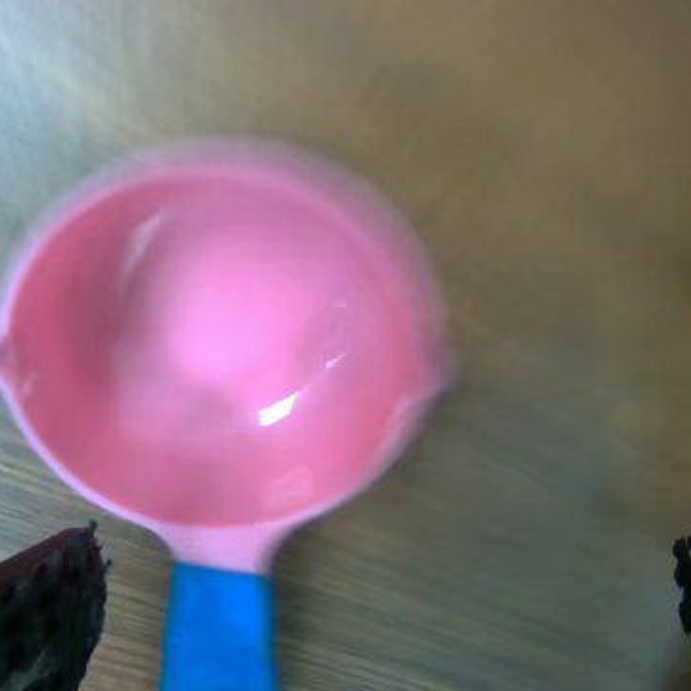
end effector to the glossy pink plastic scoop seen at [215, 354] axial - 2.0 in
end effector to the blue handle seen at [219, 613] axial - 0.7 in
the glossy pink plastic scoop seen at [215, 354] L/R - left
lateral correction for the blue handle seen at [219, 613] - 1.4 in to the left
